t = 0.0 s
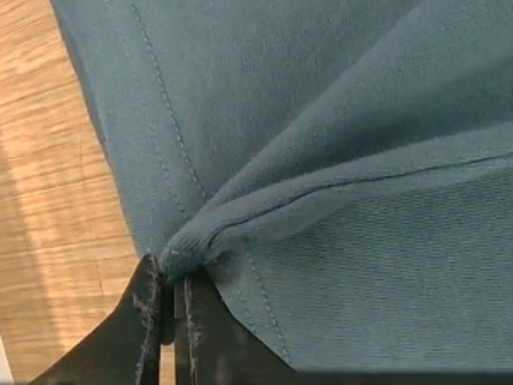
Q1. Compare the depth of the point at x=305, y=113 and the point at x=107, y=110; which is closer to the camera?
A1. That would be the point at x=305, y=113.

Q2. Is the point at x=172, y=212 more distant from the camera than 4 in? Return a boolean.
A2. true

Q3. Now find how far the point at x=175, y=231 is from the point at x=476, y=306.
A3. I'd say 2.8 in.

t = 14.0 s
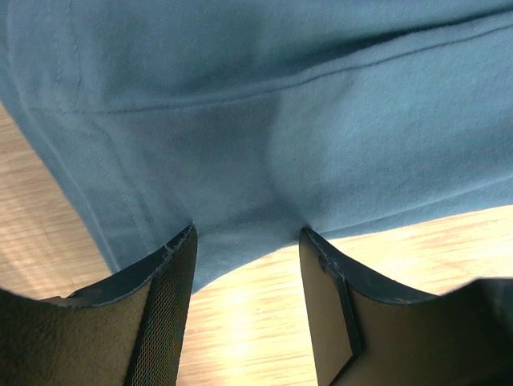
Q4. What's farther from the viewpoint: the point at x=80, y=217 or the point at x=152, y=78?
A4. I'd go with the point at x=80, y=217.

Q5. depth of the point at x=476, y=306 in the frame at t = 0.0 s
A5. It's about 5.6 in away.

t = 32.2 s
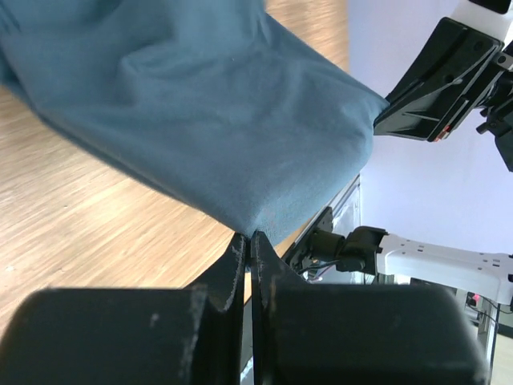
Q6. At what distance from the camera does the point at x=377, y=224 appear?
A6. Estimated at 36.5 in.

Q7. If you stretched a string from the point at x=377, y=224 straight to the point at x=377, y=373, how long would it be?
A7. Just about 37.9 in.

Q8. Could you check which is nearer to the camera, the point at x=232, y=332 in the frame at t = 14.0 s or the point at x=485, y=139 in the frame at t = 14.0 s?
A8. Looks like the point at x=485, y=139 in the frame at t = 14.0 s.

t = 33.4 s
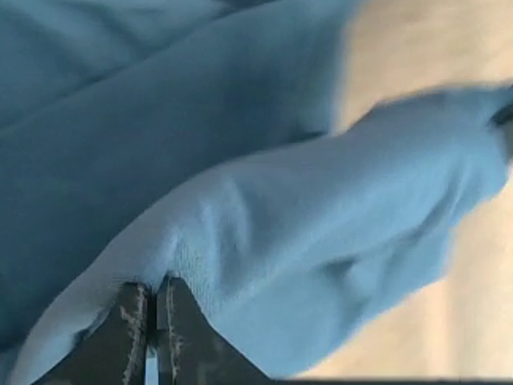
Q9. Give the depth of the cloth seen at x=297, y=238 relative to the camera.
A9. Depth: 7.2 in.

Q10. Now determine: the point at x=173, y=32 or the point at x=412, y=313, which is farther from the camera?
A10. That's the point at x=412, y=313.

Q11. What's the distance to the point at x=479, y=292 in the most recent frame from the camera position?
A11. The point at x=479, y=292 in the most recent frame sits about 23.3 in away.

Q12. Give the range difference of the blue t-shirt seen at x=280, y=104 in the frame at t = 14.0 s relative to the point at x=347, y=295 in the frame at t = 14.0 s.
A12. Approximately 1.7 in.

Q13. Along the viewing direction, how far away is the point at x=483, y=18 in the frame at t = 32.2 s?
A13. It's 10.8 in away.

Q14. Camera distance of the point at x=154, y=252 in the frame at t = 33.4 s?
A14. Estimated at 5.8 in.

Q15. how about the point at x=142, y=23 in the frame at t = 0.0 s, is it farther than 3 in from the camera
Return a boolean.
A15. true

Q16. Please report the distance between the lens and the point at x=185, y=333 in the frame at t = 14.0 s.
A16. The point at x=185, y=333 in the frame at t = 14.0 s sits about 7.7 in away.

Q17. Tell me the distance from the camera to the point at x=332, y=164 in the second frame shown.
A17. Maybe 5.3 in.

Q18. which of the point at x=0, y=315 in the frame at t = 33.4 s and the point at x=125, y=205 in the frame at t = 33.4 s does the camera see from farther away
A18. The point at x=125, y=205 in the frame at t = 33.4 s.

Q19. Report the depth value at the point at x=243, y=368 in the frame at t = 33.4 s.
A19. Depth: 3.5 in.

